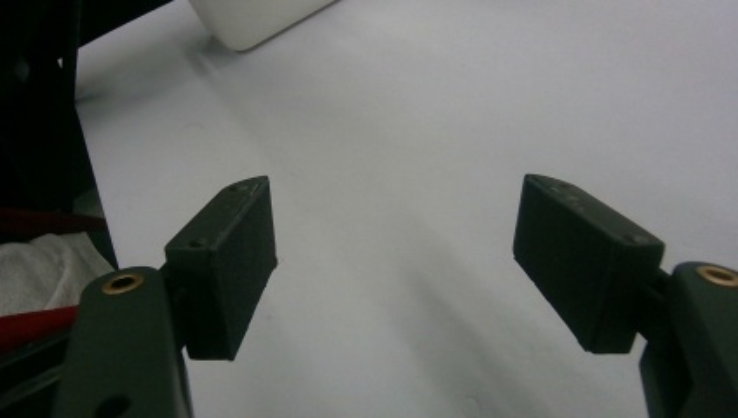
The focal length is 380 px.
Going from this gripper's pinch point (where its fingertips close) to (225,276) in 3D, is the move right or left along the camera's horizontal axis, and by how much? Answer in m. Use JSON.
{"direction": "left", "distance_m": 0.037}

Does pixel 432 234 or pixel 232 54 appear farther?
pixel 232 54

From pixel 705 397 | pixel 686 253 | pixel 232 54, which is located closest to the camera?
pixel 705 397

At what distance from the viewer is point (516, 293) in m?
0.15

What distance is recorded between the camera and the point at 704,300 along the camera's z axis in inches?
2.42

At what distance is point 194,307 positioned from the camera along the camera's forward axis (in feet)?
0.24

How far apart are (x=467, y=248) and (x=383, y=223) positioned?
4.3cm

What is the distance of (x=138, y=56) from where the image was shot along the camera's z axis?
0.41 m

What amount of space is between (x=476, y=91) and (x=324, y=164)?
10.5 centimetres

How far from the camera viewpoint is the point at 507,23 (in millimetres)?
276

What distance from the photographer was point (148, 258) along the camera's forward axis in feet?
0.71

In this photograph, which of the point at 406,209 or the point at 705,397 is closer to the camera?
the point at 705,397

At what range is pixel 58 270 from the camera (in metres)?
0.25

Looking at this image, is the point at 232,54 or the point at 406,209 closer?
the point at 406,209

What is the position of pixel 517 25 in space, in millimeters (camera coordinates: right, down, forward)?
(109, -134, 271)

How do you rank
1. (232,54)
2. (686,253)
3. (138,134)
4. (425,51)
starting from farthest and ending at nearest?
(232,54) → (138,134) → (425,51) → (686,253)

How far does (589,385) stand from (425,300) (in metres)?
0.06

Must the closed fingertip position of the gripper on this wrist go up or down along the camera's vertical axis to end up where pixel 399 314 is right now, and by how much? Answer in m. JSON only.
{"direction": "down", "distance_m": 0.036}

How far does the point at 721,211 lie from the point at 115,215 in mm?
325

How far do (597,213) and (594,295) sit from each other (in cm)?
1.8

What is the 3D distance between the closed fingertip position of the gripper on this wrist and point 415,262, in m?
0.06

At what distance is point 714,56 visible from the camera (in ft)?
0.68

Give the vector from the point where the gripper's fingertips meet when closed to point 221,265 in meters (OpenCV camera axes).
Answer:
(-0.037, 0.002, -0.040)

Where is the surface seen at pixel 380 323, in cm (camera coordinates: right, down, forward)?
(0.5, 4.7, 15.9)

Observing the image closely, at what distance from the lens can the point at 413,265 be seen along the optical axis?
0.17 m

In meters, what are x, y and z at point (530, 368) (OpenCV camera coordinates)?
(0.058, 0.057, 0.135)

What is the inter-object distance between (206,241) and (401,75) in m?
0.23
